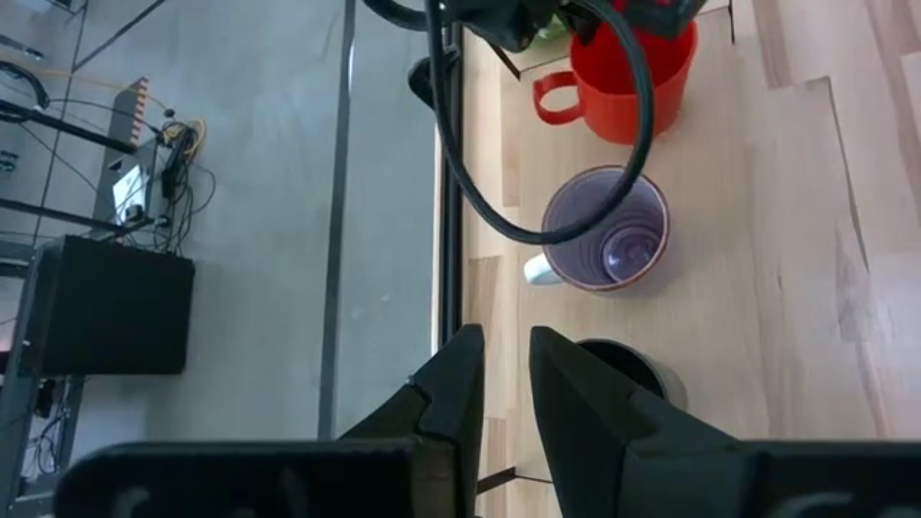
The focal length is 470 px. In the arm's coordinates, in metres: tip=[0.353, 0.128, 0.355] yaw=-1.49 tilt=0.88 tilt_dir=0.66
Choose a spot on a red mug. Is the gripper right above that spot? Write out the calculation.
Red mug: at (599, 76)
Going straight down, the gripper lands at: (711, 408)
Offset right in the image ≈ -0.025 m
Offset up in the image ≈ 0.255 m
Image right, in the arm's axes = (cos(yaw), sin(yaw)) = (cos(-1.49), sin(-1.49)) = (0.081, -0.997)
Image up, in the arm's axes = (-sin(yaw), cos(yaw)) = (0.997, 0.081)
Move = offset right * image right + offset up * image up = -0.025 * (0.081, -0.997) + 0.255 * (0.997, 0.081) = (0.252, 0.046) m
New position = tip + move = (0.353, 0.128) + (0.252, 0.046) = (0.605, 0.174) m
Distance to move = sqrt(0.252^2 + 0.046^2) = 0.256 m
Lined up (within 0.02 m)? 0.256 >= 0.02, so no
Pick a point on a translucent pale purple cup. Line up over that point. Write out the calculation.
Translucent pale purple cup: at (606, 259)
Going straight down, the gripper lands at: (711, 408)
Offset right in the image ≈ -0.053 m
Offset up in the image ≈ 0.121 m
Image right, in the arm's axes = (cos(yaw), sin(yaw)) = (cos(-1.49), sin(-1.49)) = (0.081, -0.997)
Image up, in the arm's axes = (-sin(yaw), cos(yaw)) = (0.997, 0.081)
Move = offset right * image right + offset up * image up = -0.053 * (0.081, -0.997) + 0.121 * (0.997, 0.081) = (0.116, 0.063) m
New position = tip + move = (0.353, 0.128) + (0.116, 0.063) = (0.469, 0.191) m
Distance to move = sqrt(0.116^2 + 0.063^2) = 0.132 m
Lined up before moving (within 0.02 m)? 0.132 >= 0.02, so no
